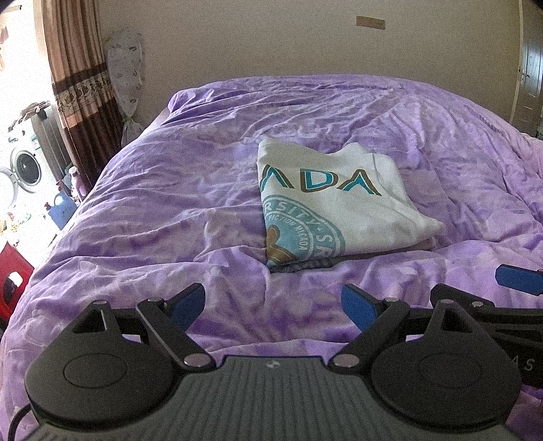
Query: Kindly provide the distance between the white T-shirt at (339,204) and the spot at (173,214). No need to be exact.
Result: Approx. 27 centimetres
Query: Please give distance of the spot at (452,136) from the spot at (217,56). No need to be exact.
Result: Approx. 181 centimetres
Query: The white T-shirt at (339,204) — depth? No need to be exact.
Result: Approx. 37 centimetres
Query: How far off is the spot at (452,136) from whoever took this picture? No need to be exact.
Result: Approx. 61 centimetres
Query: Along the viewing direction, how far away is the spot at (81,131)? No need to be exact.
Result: Approx. 119 centimetres
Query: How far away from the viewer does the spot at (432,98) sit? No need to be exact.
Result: Approx. 88 centimetres
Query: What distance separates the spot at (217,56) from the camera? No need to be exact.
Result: Approx. 165 centimetres
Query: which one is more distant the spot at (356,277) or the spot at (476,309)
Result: The spot at (356,277)
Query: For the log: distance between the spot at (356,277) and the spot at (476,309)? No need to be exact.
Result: Approx. 20 centimetres
